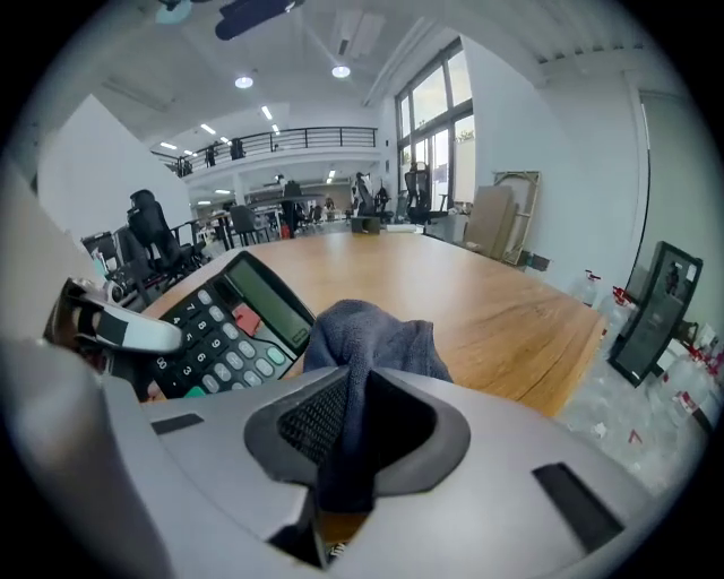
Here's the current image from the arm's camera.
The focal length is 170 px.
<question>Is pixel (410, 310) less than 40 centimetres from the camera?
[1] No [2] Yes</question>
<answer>[2]</answer>
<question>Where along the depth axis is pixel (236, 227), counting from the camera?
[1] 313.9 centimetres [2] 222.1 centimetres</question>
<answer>[2]</answer>
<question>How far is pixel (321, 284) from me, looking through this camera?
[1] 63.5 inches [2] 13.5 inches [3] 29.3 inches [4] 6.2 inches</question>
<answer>[2]</answer>
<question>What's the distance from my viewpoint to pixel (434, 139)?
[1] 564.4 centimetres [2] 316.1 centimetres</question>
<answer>[2]</answer>
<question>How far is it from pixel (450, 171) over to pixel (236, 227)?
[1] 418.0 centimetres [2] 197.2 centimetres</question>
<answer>[1]</answer>
